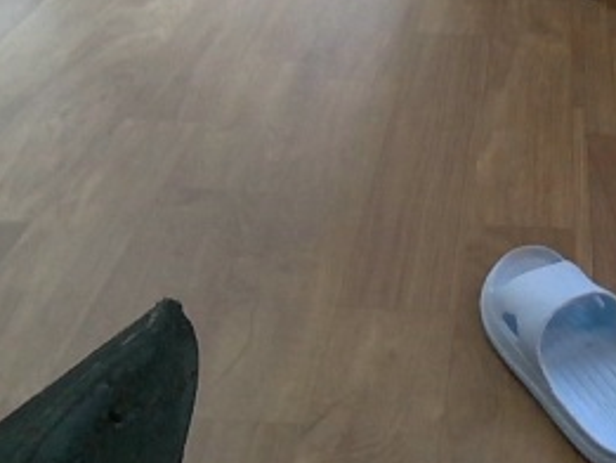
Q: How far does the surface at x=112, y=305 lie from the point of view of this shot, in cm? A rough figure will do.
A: 87 centimetres
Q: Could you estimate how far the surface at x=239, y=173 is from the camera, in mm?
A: 1020 millimetres
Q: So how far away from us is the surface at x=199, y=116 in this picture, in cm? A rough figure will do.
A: 113 centimetres
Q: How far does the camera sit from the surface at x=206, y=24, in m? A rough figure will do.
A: 1.32 metres
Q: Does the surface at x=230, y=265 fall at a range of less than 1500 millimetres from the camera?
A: yes
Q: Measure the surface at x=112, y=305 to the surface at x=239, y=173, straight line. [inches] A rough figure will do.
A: 9 inches
